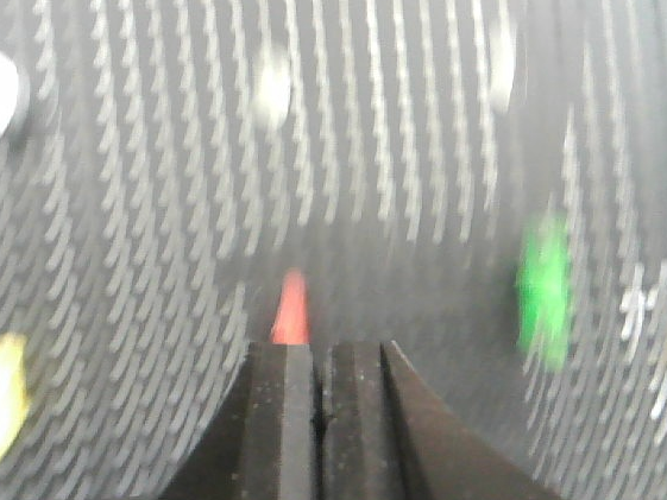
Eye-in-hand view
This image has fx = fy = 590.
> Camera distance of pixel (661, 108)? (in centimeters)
Around 37.5 cm
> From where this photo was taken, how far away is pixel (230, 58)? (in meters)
Around 0.344 m
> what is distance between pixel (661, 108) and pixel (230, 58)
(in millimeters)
Around 268 mm
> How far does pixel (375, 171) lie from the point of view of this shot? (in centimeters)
Around 35.5 cm
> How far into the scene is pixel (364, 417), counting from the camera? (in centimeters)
Around 8.9 cm
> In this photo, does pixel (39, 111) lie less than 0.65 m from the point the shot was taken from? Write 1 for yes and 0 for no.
1
